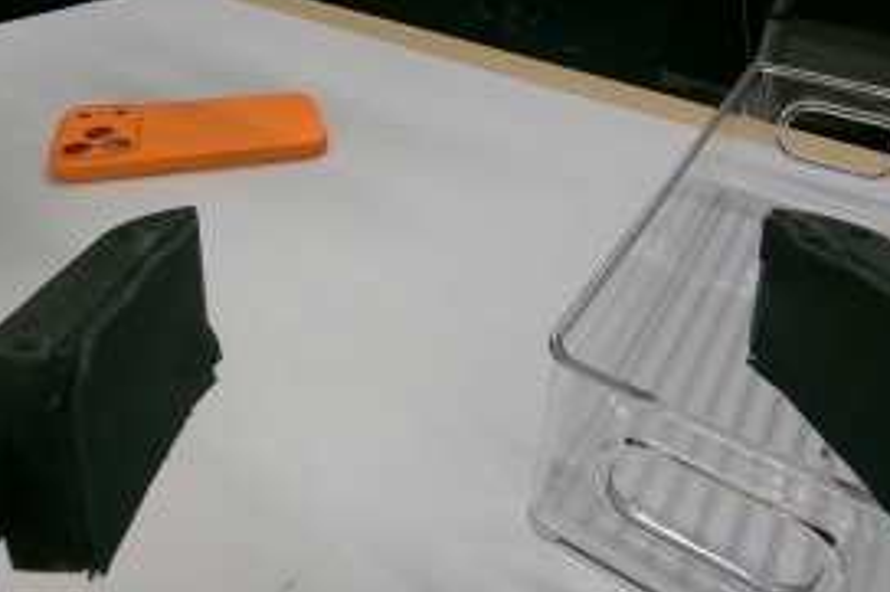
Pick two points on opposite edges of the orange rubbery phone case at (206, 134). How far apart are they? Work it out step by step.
True size ~ 14.7 cm
Opposite edges: (55, 145), (323, 127)
Size in the image = sqrt((323 - 55)**2 + (145 - 127)**2) = 269 px
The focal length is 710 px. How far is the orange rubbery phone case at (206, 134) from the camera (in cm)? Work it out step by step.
Distance from the camera = focal length * true size / size in the image = 710 * 14.7 / 269 = 38.8 cm
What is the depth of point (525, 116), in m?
0.47
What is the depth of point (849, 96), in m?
0.34
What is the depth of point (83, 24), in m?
0.59
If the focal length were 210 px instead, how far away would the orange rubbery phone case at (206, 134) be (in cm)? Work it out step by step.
Distance from the camera = focal length * true size / size in the image = 210 * 14.7 / 269 = 11.5 cm
